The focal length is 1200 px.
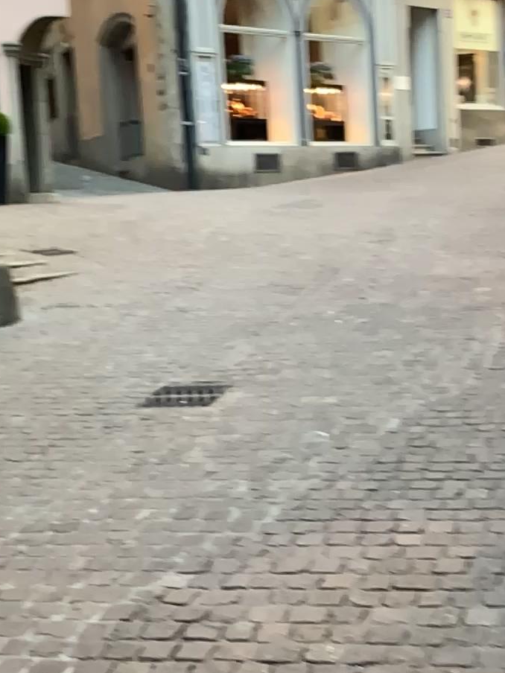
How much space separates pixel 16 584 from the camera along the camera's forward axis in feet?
11.3

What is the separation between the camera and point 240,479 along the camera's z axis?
4.25m

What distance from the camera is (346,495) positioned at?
156 inches

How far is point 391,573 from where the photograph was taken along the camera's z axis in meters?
3.26

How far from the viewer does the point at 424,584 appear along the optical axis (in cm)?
316

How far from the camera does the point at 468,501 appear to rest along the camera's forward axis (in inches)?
149
